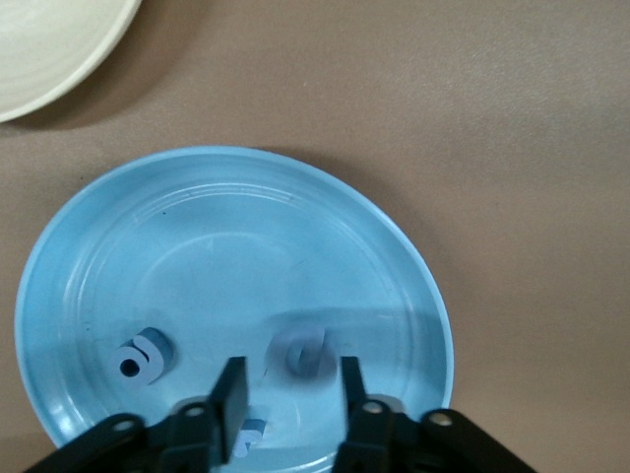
The spot at (28,289) lies at roughly 0.168 meters from the camera.
The depth at the spot at (414,158) is 0.169 meters.
By my estimate, the spot at (322,211) is 0.167 meters from the camera.
